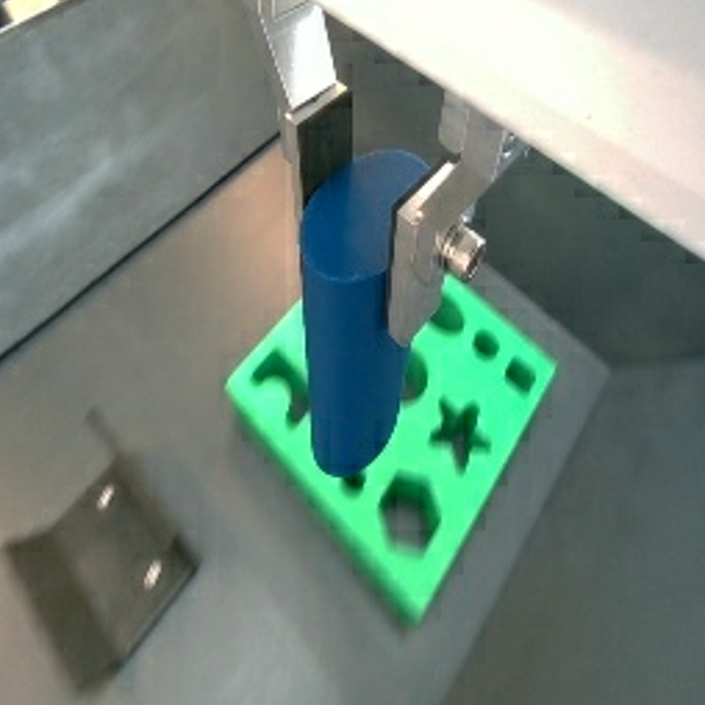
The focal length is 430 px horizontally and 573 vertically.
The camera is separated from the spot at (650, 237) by 16.3 inches.
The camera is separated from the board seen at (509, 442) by 15.5 inches.
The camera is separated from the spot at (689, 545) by 12.5 inches.
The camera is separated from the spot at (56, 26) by 18.6 inches.
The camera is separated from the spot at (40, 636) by 14.1 inches.
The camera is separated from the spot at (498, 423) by 15.8 inches.
